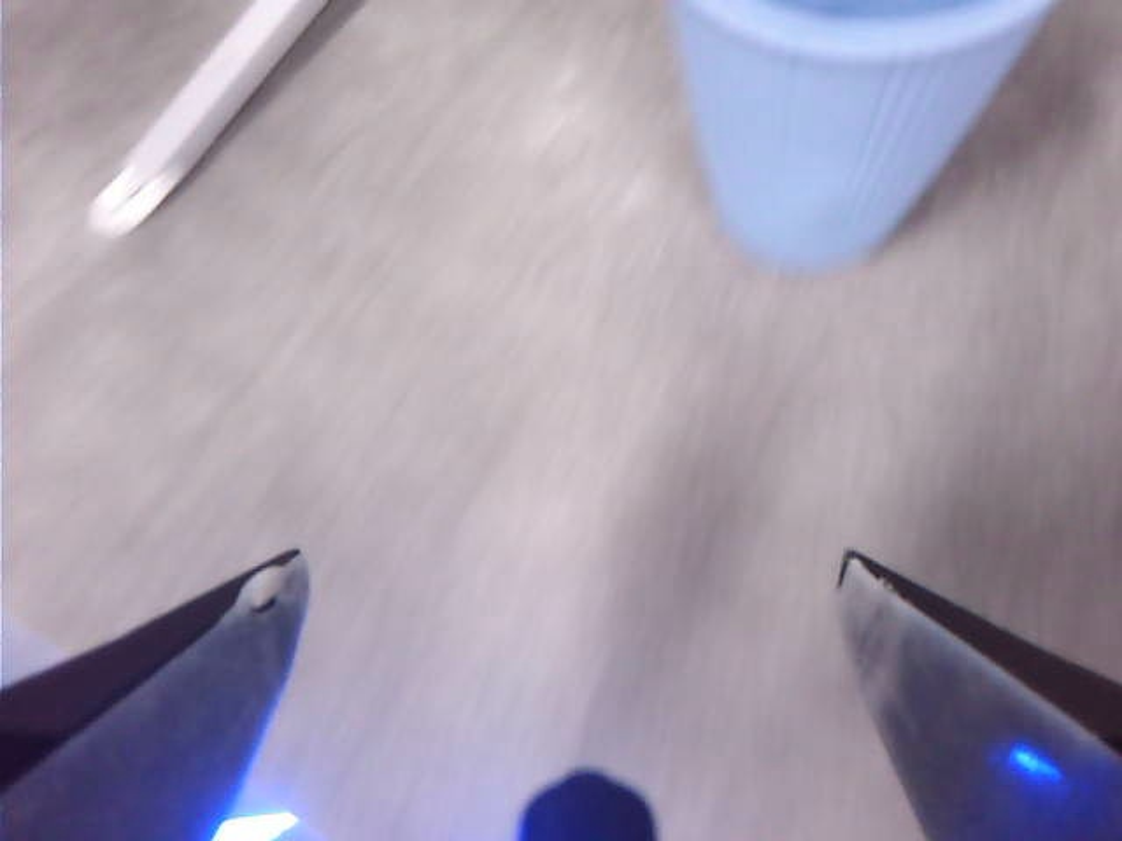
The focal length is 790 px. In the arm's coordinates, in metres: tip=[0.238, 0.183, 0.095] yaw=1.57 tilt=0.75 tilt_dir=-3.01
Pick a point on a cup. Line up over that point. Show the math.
Cup: pixel (842, 123)
Going straight down, the gripper lands at: (610, 628)
Gap right in the image: about 0.056 m
Gap up in the image: about 0.097 m
Image right, in the arm's axes = (cos(yaw), sin(yaw)) = (cos(1.57), sin(1.57)) = (0.001, 1.000)
Image up, in the arm's axes = (-sin(yaw), cos(yaw)) = (-1.000, 0.001)
Move = gap right * image right + gap up * image up = 0.056 * (0.001, 1.000) + 0.097 * (-1.000, 0.001) = (-0.097, 0.056) m
Target = tip + move = (0.238, 0.183) + (-0.097, 0.056) = (0.141, 0.239) m
Distance to move = sqrt((-0.097)^2 + 0.056^2) = 0.112 m
Lined up before moving (within 0.02 m)? 0.112 >= 0.02, so no
